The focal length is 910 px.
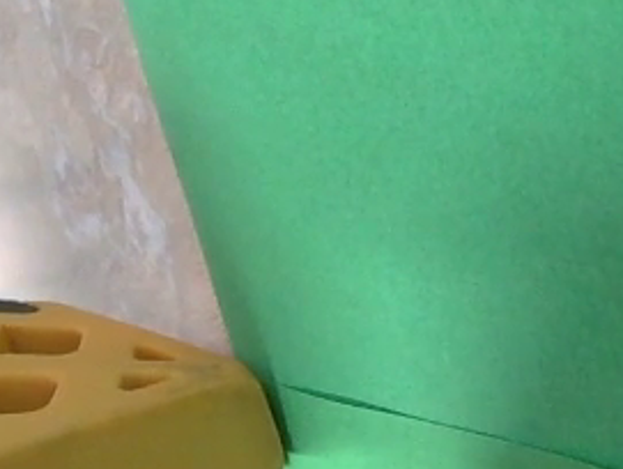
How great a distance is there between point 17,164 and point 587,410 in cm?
12.6

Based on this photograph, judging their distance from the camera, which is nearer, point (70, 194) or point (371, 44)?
point (371, 44)

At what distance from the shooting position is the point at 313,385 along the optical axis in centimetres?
10.5

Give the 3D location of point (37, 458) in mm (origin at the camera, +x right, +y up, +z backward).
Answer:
(-25, -21, -90)

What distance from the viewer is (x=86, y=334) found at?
0.399 ft

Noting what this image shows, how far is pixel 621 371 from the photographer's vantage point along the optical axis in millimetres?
65

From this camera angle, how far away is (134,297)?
143 millimetres

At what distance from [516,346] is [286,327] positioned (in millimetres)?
37

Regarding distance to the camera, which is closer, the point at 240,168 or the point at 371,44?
the point at 371,44

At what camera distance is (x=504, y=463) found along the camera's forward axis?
0.263ft

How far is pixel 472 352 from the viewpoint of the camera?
7.9 centimetres

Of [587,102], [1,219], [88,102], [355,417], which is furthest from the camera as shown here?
[1,219]

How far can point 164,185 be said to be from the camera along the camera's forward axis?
0.12m

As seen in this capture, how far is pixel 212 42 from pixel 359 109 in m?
0.02

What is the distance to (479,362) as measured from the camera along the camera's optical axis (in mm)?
79

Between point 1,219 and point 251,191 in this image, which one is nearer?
point 251,191

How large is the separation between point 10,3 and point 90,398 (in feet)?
0.24

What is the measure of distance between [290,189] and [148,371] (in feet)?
0.10

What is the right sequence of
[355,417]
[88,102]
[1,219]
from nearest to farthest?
[355,417]
[88,102]
[1,219]

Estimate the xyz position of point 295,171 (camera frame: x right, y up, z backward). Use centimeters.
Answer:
(-0.1, 0.6, -9.4)

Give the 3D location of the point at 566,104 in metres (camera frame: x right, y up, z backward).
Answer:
(0.018, 0.009, -0.062)

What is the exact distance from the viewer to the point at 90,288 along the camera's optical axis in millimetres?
159

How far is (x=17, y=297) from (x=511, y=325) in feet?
0.48
